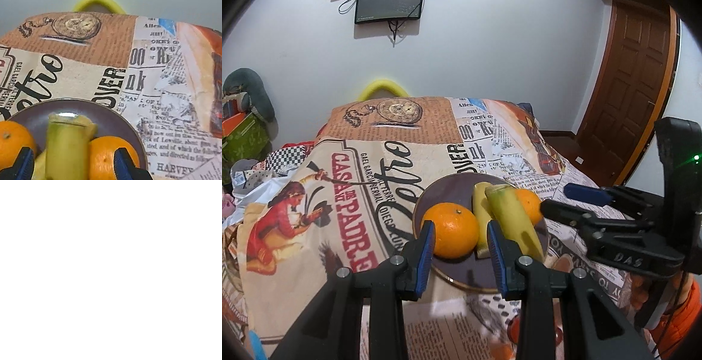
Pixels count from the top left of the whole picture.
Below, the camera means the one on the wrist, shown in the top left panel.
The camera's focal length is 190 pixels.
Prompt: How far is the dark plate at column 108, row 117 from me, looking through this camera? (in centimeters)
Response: Maybe 24.5 cm.

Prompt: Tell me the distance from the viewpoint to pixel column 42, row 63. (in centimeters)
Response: It's 38.5 cm away.

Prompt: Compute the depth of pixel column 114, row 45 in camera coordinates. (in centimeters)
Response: Around 44.3 cm.

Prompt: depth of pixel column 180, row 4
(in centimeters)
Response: Estimated at 109.0 cm.

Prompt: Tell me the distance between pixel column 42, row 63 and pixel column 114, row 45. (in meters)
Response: About 0.169 m.

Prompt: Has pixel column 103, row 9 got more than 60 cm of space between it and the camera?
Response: yes

